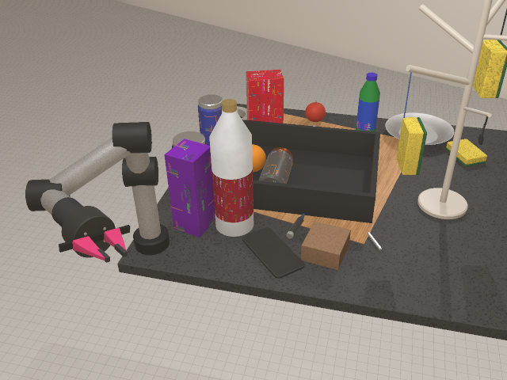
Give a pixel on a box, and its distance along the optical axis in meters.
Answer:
(325, 245), 1.145 meters

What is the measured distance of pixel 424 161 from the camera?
148.5 cm

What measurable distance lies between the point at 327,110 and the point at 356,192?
2.251m

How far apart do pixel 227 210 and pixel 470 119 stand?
2.534 meters

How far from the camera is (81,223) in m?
0.882

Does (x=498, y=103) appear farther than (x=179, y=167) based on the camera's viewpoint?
Yes

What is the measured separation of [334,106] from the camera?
346.5cm

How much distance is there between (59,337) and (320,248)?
126.8cm

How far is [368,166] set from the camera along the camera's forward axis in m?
1.460

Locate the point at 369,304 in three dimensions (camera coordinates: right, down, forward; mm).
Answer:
(225, 221, 1066)

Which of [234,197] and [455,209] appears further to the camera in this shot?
[455,209]

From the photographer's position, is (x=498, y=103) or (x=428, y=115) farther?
(x=498, y=103)

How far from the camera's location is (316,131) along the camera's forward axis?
58.71 inches

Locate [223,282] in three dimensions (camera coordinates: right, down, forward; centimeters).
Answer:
(-6.1, 18.9, 112.6)

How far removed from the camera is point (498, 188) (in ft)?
4.508

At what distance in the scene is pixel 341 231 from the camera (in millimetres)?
1180

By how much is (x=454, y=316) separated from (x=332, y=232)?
0.959 ft

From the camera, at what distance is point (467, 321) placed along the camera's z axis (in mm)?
1028
